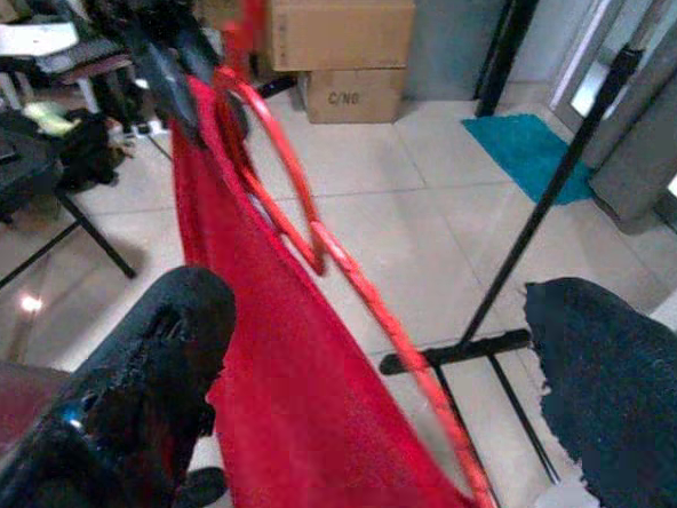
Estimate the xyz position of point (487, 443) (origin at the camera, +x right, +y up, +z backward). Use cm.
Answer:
(30.0, -38.1, -92.9)

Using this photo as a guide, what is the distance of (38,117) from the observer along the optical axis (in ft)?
4.326

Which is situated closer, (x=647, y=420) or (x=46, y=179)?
(x=647, y=420)

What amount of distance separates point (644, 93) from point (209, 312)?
149.5 centimetres

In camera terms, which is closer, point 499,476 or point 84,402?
point 84,402

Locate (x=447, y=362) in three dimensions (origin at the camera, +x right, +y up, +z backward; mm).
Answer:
(240, -239, -1016)

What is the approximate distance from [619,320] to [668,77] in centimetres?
143.9

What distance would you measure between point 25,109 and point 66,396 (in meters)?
1.595

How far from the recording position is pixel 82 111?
4.510 ft

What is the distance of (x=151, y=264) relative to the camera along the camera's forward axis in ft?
3.928

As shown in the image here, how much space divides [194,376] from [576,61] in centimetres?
199.8

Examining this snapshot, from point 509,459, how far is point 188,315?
3.266 ft

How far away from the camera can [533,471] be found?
0.906 meters

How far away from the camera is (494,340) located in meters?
1.053

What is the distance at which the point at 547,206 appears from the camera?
732mm

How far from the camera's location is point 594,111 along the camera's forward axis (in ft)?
2.032

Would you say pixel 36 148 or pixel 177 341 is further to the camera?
pixel 36 148

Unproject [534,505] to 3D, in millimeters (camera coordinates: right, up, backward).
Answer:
(365, -468, -859)

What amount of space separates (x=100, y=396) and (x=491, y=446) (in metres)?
0.999

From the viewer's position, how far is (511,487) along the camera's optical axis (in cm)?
88.5

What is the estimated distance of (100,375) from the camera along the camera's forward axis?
0.062 metres
